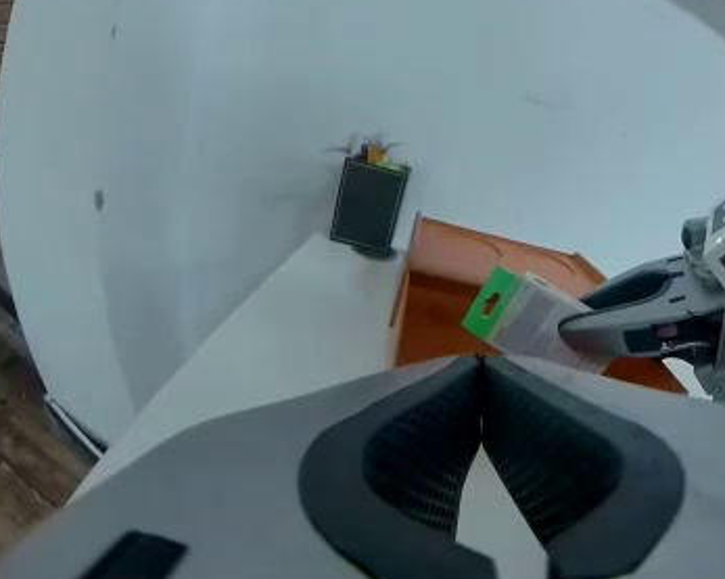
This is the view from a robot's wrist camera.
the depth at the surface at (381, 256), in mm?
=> ~494 millimetres
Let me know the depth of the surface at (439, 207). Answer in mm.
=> ~518 millimetres
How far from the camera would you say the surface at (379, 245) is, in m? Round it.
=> ~0.48 metres
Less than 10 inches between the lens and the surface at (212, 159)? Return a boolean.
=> False
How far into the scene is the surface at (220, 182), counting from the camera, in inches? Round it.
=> ~23 inches
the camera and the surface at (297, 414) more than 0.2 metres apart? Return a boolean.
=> False
